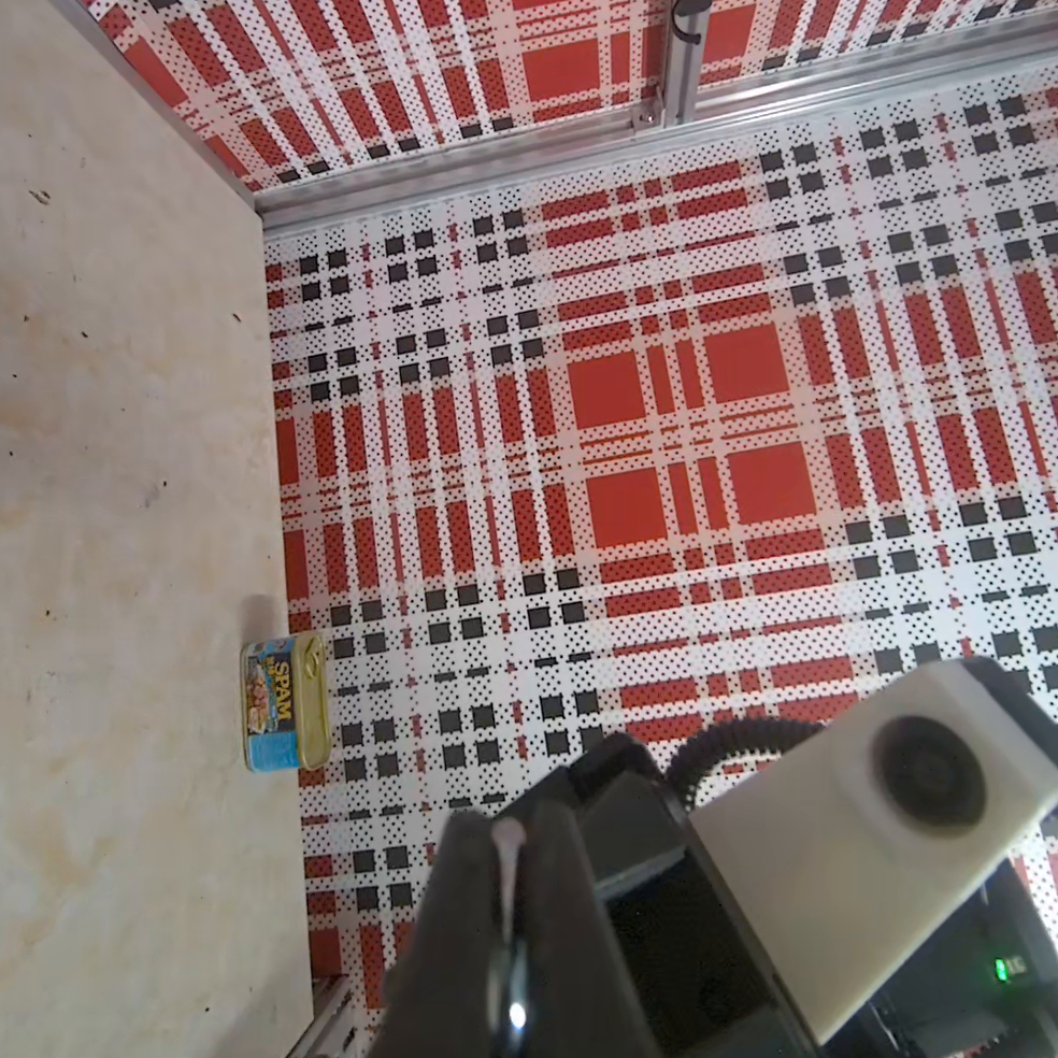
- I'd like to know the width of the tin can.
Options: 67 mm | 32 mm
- 67 mm
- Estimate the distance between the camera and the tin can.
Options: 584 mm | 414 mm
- 584 mm
